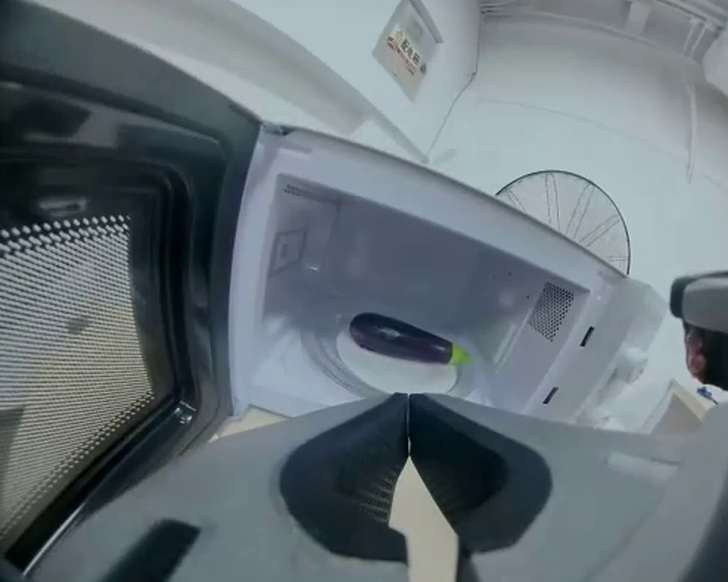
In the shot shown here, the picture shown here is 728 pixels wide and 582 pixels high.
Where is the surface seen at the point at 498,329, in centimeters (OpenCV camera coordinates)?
(19.0, 5.6, 27.6)

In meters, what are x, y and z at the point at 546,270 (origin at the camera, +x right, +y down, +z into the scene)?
(0.145, -0.016, 0.141)

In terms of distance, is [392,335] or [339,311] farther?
[339,311]

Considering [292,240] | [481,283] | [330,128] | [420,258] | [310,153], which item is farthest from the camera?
[330,128]

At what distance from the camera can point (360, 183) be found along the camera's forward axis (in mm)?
133

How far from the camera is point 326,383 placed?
0.218 meters

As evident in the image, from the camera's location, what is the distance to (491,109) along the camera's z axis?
1228 millimetres

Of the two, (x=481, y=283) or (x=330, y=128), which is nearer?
(x=481, y=283)

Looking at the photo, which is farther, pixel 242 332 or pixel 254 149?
pixel 242 332

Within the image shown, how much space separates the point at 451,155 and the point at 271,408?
1795mm

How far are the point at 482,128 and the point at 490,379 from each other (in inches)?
72.79

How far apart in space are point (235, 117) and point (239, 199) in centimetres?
4.9

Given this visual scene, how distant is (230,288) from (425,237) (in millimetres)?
330

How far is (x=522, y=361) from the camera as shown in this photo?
0.704ft

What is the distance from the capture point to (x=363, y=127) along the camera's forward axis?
1.012 m

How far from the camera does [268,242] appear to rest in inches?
6.25

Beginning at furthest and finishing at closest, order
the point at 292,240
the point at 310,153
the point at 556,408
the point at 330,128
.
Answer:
the point at 330,128 → the point at 292,240 → the point at 556,408 → the point at 310,153

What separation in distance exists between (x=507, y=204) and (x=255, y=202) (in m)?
0.169

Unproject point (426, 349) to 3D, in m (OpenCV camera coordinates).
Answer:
(0.076, 0.074, 0.263)

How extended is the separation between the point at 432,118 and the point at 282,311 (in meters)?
1.668

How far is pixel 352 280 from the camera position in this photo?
0.427 meters

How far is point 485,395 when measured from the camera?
252 millimetres

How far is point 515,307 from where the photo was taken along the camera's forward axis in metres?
0.254
